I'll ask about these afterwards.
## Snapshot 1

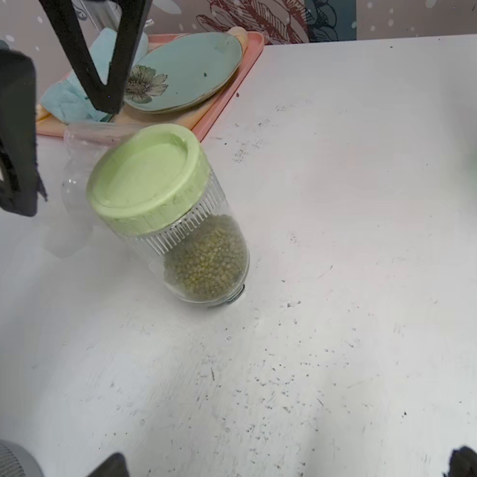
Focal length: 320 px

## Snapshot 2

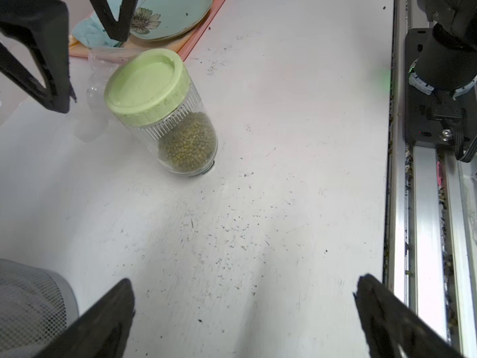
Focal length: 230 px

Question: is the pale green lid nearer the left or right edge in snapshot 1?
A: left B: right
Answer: A

